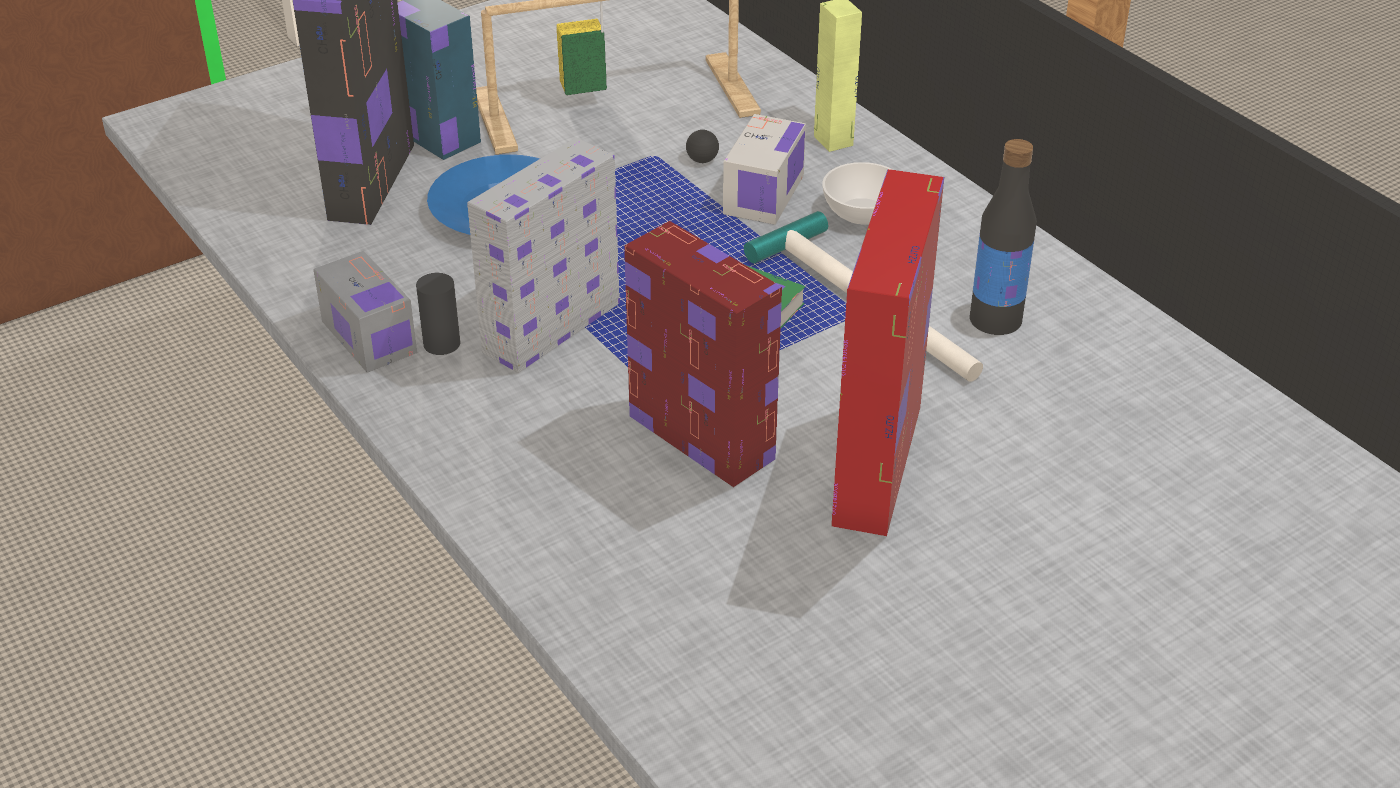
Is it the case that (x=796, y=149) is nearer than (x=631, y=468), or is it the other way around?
(x=631, y=468)

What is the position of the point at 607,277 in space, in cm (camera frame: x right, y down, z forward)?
(-10.5, -13.2, 203.7)

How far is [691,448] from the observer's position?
186.1 centimetres

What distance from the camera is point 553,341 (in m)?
2.006

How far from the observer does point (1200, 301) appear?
2.103m

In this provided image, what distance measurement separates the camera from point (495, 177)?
2.271m

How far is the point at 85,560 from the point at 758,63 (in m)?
1.375

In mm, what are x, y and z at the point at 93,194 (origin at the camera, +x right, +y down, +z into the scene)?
(-1142, -376, 3375)

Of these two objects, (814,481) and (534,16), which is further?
(534,16)

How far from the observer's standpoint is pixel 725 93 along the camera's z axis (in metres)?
2.442

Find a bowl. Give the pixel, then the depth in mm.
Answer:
(854,190), 2243 mm

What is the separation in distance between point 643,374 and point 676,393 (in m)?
0.050

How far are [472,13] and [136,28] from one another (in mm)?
933

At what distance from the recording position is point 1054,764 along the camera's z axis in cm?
156.5

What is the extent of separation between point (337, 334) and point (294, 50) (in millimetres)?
2398

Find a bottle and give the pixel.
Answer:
(1005,247)

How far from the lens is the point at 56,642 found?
9.151 feet

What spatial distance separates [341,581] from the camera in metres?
2.892

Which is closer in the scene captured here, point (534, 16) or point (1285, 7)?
point (534, 16)
